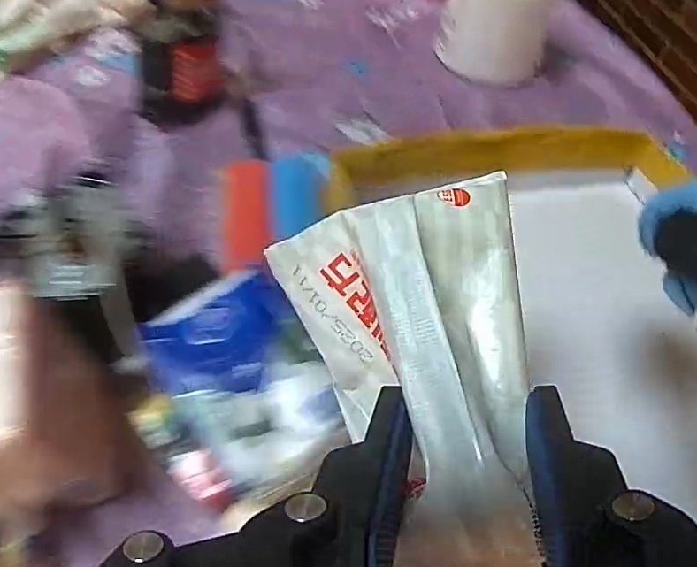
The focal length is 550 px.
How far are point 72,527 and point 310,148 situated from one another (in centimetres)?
24.2

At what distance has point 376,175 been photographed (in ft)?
0.908

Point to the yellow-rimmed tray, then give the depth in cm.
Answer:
[500,149], 29.6 cm

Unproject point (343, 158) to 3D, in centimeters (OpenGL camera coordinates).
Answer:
(-0.3, 6.1, -26.4)

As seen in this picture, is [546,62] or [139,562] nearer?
[139,562]

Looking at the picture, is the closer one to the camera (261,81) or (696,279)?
(696,279)

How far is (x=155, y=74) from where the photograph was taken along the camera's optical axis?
0.291m

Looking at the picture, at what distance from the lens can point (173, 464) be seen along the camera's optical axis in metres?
0.203

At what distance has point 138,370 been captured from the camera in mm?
222

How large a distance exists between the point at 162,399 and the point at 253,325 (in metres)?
0.050

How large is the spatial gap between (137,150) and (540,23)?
296 mm

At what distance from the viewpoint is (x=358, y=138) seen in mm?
332

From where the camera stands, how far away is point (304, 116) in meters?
0.340

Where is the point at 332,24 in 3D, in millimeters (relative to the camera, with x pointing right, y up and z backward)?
(-22, 217, -425)

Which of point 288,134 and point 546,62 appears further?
point 546,62

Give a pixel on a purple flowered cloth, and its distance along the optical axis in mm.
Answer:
(340, 39), 409 mm

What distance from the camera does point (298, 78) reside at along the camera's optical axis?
0.368 metres

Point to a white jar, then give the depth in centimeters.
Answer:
(500, 8), 34.2 centimeters

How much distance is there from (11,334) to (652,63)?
118.7 centimetres

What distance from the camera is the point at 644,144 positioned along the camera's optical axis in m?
0.318
